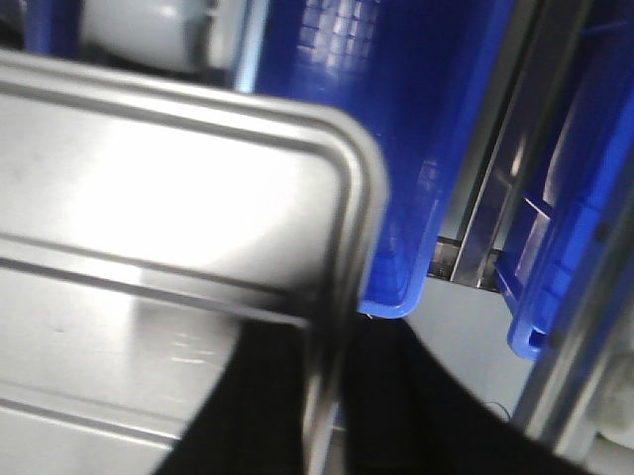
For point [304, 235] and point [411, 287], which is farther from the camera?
point [411, 287]
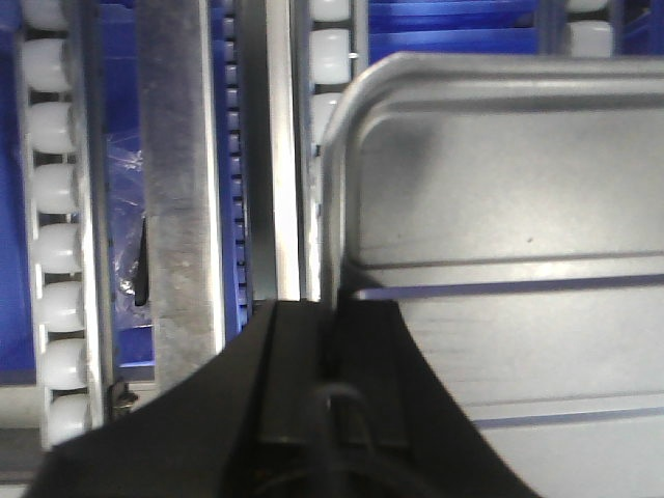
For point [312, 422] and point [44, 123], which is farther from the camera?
point [44, 123]
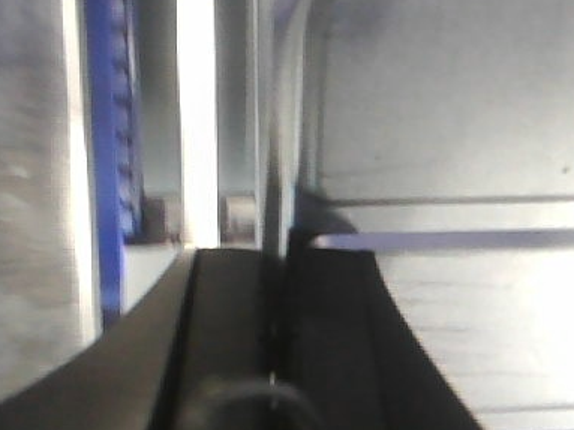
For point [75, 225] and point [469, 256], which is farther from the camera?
point [75, 225]
